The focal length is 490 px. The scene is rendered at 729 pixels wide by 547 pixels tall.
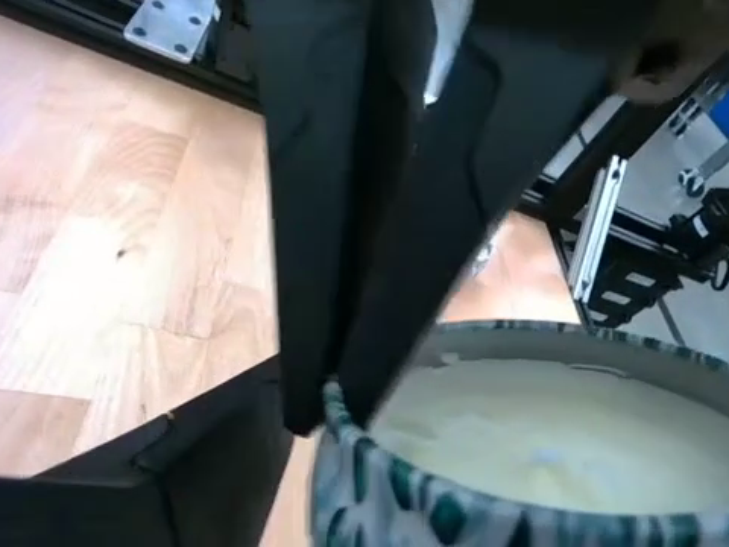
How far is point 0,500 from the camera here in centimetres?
4.2

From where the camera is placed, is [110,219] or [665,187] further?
[665,187]

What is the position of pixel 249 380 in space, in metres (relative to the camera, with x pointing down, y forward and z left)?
(0.019, 0.091, 0.020)

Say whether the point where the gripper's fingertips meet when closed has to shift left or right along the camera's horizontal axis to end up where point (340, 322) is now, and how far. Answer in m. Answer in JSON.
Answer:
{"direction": "left", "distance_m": 0.024}

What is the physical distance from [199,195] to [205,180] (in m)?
0.016

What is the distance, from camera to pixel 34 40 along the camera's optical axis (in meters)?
0.388

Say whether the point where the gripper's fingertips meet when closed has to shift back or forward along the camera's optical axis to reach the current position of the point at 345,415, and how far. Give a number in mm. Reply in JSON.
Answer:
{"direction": "back", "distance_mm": 45}

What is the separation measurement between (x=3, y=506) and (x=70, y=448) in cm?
22.4

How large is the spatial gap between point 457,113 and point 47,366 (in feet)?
0.862

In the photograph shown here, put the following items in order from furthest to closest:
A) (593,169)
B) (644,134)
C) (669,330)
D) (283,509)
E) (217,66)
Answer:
(669,330) > (593,169) > (644,134) > (217,66) > (283,509)

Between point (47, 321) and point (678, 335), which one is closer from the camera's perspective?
point (47, 321)

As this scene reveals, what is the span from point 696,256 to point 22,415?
2.319 ft

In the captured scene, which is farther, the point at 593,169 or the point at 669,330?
the point at 669,330

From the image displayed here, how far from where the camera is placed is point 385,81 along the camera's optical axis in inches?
2.55

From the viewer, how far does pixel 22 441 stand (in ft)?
0.747

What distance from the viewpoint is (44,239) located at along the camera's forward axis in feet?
0.957

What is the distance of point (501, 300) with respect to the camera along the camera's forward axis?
0.425 meters

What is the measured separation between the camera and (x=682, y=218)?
0.640m

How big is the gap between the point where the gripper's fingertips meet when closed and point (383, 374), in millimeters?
50

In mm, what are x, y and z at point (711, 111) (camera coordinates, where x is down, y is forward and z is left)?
(-1302, 3658, -2782)

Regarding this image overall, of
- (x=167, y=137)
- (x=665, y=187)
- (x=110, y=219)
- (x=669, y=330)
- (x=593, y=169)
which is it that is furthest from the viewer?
(x=665, y=187)

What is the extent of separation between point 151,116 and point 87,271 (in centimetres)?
15.4

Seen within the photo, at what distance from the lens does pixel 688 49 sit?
0.063 m

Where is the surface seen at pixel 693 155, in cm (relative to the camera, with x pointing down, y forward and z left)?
(-95.2, 369.4, -264.9)

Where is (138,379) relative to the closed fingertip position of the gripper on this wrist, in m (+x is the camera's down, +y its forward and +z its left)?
(0.034, 0.156, 0.136)

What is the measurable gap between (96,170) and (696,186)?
13.437ft

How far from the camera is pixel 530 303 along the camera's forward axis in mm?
442
